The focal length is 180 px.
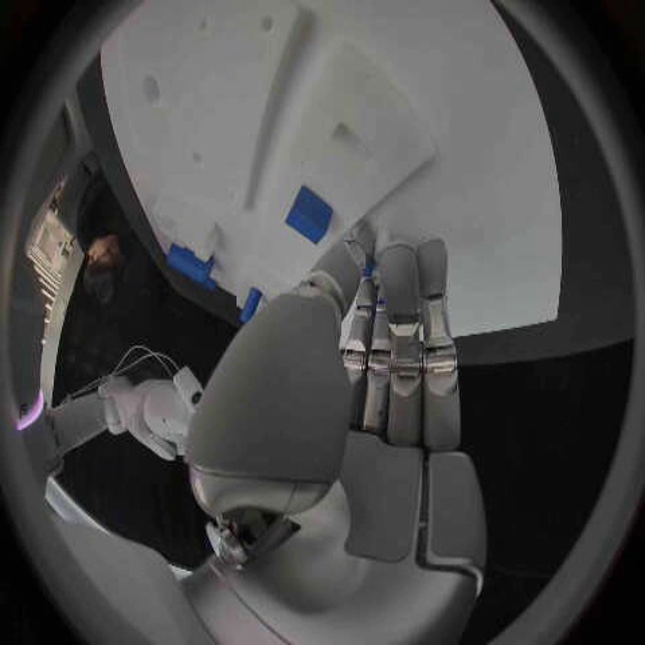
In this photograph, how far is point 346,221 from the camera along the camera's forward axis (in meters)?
0.10

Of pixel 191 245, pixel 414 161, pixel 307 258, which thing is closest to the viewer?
pixel 414 161

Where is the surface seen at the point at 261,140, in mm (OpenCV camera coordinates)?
(-33, -74, 71)

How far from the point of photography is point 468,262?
3.73 inches

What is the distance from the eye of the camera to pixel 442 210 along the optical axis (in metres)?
0.08

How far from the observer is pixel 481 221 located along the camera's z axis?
0.07m

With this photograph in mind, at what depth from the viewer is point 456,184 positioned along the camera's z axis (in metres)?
0.06

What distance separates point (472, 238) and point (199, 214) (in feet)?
0.71

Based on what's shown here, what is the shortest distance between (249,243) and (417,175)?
0.15 metres

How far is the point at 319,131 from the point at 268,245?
0.341 feet

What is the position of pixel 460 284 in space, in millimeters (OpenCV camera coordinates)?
(97, -23, 112)

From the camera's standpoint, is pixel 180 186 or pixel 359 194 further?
pixel 180 186

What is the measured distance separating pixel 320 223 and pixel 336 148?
31 mm

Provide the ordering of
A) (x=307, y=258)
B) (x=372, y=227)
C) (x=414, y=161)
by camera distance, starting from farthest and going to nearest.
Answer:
(x=307, y=258)
(x=372, y=227)
(x=414, y=161)

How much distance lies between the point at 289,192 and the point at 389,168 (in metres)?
0.06

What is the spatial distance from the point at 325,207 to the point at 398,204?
40 mm

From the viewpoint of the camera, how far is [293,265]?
0.543ft

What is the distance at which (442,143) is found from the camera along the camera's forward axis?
0.05 meters

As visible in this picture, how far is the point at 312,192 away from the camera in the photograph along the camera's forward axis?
89 millimetres

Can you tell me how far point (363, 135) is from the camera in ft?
0.19

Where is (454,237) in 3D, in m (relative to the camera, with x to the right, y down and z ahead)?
(0.075, -0.041, 0.087)

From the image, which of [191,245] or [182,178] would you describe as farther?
[191,245]

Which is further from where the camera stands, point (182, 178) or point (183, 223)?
point (183, 223)
